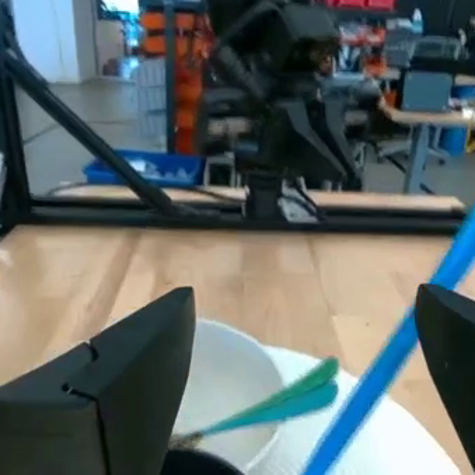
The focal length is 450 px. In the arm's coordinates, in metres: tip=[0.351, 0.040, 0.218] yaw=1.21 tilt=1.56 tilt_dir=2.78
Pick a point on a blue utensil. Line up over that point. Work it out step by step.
Blue utensil: at (468, 257)
Spot straight below the gripper: below the picture
Gap right in the picture ~ 0.039 m
Gap up in the picture ~ 0.003 m
Picture right, in the arm's axes = (cos(yaw), sin(yaw)) = (cos(1.21), sin(1.21)) = (0.353, 0.936)
Picture up, in the arm's axes = (-sin(yaw), cos(yaw)) = (-0.936, 0.353)
Move = gap right * picture right + gap up * picture up = 0.039 * (0.353, 0.936) + 0.003 * (-0.936, 0.353) = (0.011, 0.038) m
Goal = tip + move = (0.351, 0.040) + (0.011, 0.038) = (0.362, 0.078) m
Distance to move = sqrt(0.011**2 + 0.038**2) = 0.040 m
Lined up before moving (within 0.02 m)? 0.040 >= 0.02, so no
